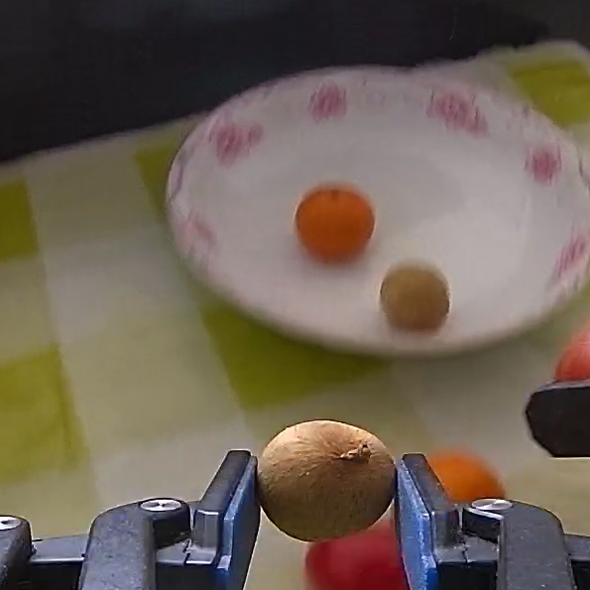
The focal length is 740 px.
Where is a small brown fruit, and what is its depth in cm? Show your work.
Pixel: (324, 479)
Edge pixels: (326, 420), (326, 538)
Apparent size = 538 - 420 = 118 px
Real size ≈ 2.3 cm
Distance from the camera = focal length · real size / apparent size = 740 · 2.3 / 118 = 14.4 cm
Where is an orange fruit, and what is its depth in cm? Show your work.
Pixel: (335, 219)
Edge pixels: (295, 223), (374, 223)
Apparent size = 374 - 295 = 79 px
Real size ≈ 3.1 cm
Distance from the camera = focal length · real size / apparent size = 740 · 3.1 / 79 = 29.0 cm
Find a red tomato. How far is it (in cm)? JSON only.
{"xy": [358, 573], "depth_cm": 19.0}
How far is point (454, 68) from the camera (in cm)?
42.1
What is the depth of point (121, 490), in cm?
22.7
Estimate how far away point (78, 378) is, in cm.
25.9
